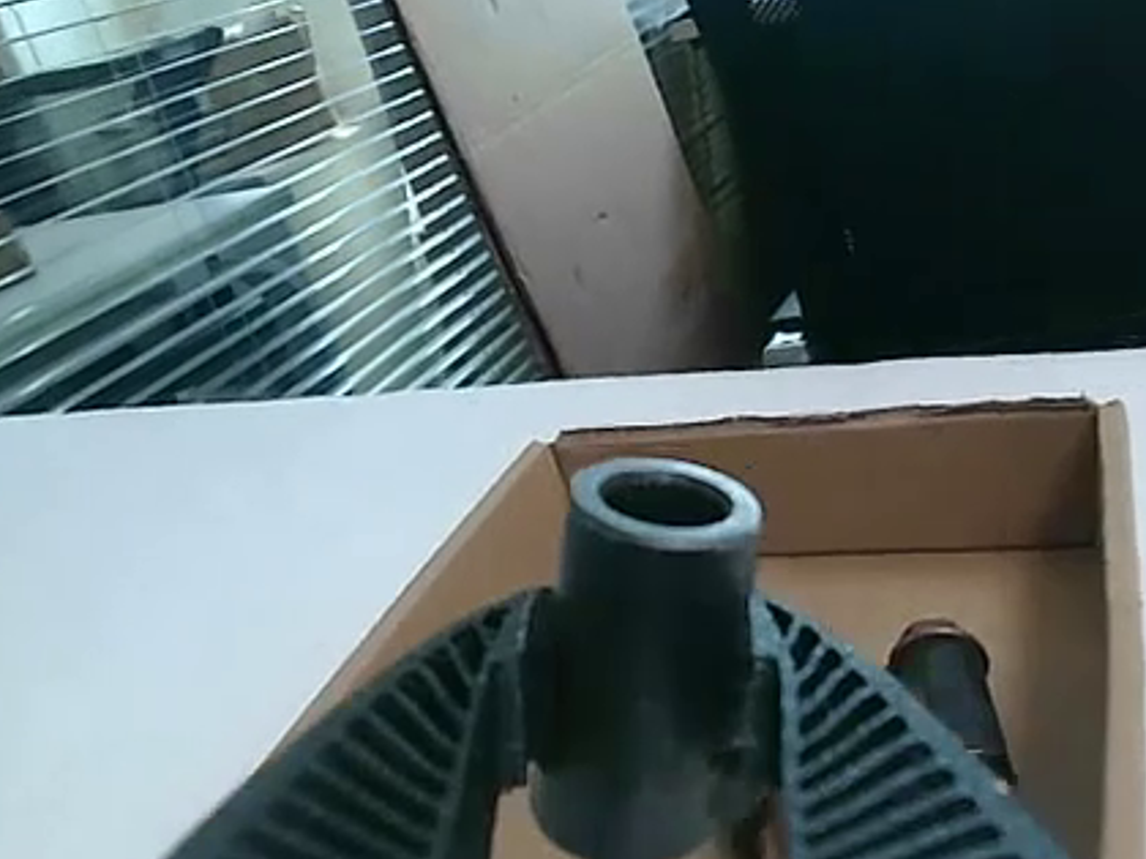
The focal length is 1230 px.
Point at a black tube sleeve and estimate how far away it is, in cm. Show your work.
Position in the image: (653, 729)
Opposite edges: (550, 653), (751, 675)
Size in the image = √((751 − 550)² + (675 − 653)²) = 202 px
True size ≈ 2.0 cm
Distance from the camera = focal length × true size / size in the image = 1230 × 2.0 / 202 = 12.2 cm
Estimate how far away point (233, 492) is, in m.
0.494
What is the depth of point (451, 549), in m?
0.303
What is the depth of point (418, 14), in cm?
110.0
